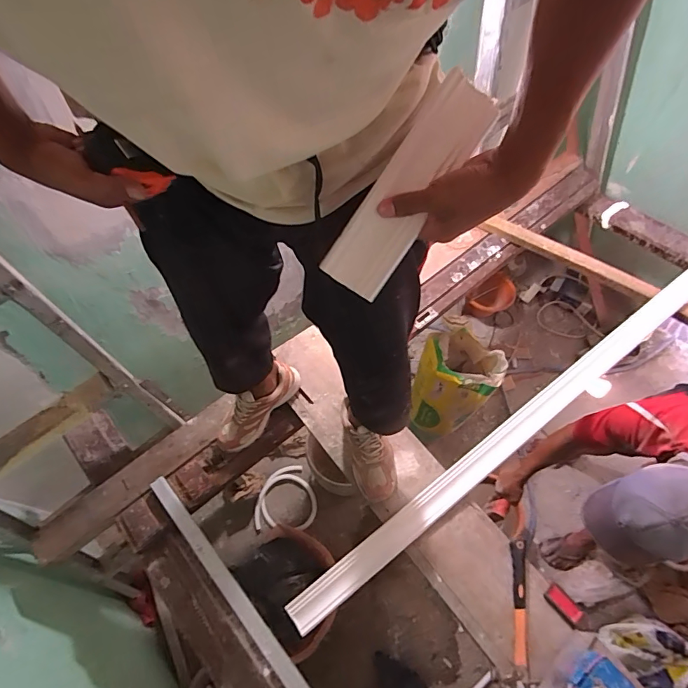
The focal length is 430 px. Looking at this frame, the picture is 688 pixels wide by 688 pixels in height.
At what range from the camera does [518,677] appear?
2.916 feet

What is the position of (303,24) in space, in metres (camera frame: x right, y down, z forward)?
(-0.020, -0.157, 0.216)

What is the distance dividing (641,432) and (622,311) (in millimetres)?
1255

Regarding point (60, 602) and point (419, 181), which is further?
point (60, 602)

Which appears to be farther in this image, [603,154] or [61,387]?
[603,154]

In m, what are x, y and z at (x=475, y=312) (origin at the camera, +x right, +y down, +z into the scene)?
(0.655, -0.155, 2.186)

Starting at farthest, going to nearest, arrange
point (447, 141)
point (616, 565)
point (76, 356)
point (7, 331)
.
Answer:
point (616, 565) → point (76, 356) → point (7, 331) → point (447, 141)

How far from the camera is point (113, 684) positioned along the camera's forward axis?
1168 millimetres

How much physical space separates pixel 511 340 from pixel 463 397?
28.00 inches

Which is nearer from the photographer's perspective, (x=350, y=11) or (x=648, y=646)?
(x=350, y=11)

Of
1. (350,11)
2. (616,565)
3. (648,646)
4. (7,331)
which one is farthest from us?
(616,565)

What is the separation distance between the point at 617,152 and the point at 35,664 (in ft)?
8.36

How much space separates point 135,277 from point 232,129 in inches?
38.69

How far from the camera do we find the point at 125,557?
1532mm

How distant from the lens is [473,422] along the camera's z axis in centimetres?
195.8

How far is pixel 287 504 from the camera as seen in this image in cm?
178.5

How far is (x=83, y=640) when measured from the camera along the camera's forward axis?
3.894ft

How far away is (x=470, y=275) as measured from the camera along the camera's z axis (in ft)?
4.78

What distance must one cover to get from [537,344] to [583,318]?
257 mm

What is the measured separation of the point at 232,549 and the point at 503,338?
1.55 meters

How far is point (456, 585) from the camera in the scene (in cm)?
98.1

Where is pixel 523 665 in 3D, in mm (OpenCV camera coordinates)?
(372, 666, 897)

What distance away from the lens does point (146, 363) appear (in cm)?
128.6
